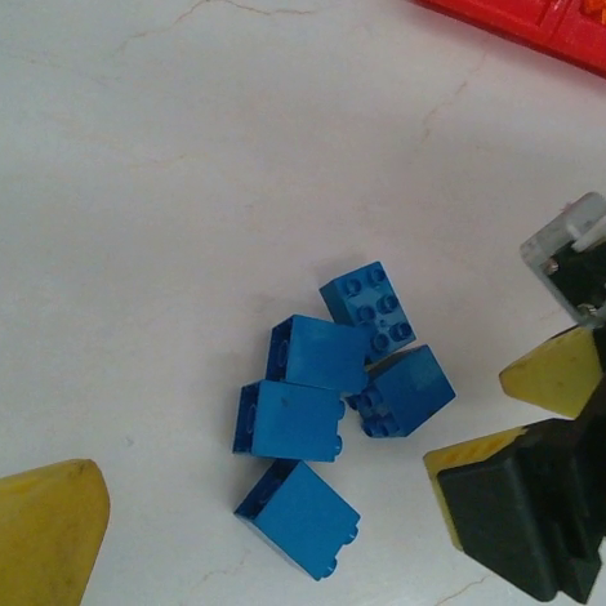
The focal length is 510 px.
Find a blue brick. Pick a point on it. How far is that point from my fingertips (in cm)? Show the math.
Where the fingertips would meet: at (358, 484), depth ≈ 9.4 cm
Blue brick: at (293, 508), depth ≈ 21.1 cm
Ahead = object depth - fingertip depth = 21.1 - 9.4 = 11.7 cm
Right of the fingertips ≈ -2.5 cm
Down from the fingertips ≈ 5.4 cm
Straight-line distance = √(ahead² + right² + down²) = √(11.7² + (-2.5)² + 5.4²) = 13.1 cm
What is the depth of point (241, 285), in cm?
25.8
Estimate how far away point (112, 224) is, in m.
0.236
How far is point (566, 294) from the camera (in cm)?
17.6
